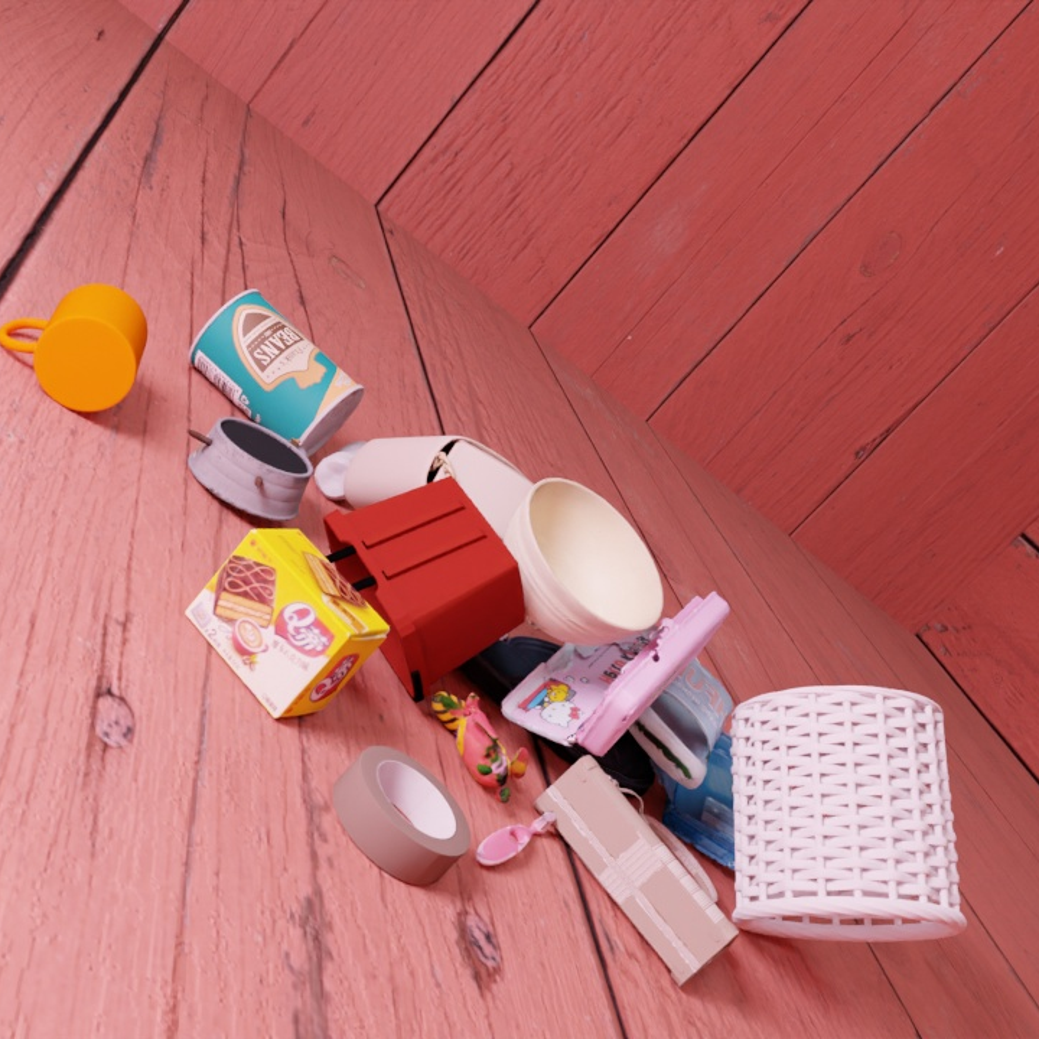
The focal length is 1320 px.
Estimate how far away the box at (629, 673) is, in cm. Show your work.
Edges: (561, 745), (715, 592)
Physical size ≈ 18.4 cm
Size in the image = √((715 − 561)² + (745 − 592)²) = 217 px
Depth = focal length × physical size / size in the image = 1320 × 18.4 / 217 = 111.9 cm
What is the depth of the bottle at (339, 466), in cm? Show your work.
Edges: (355, 442), (331, 501)
Physical size ≈ 6.4 cm
Size in the image = √((355 − 331)² + (501 − 442)²) = 64 px
Depth = focal length × physical size / size in the image = 1320 × 6.4 / 64 = 132.0 cm
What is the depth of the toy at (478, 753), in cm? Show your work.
Edges: (429, 699), (512, 790)
Physical size ≈ 9.6 cm
Size in the image = √((512 − 429)² + (790 − 699)²) = 123 px
Depth = focal length × physical size / size in the image = 1320 × 9.6 / 123 = 103.0 cm
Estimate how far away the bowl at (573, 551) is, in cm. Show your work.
Edges: (577, 482), (577, 644)
Physical size ≈ 13.6 cm
Size in the image = 644 − 482 = 162 px
Depth = focal length × physical size / size in the image = 1320 × 13.6 / 162 = 110.8 cm
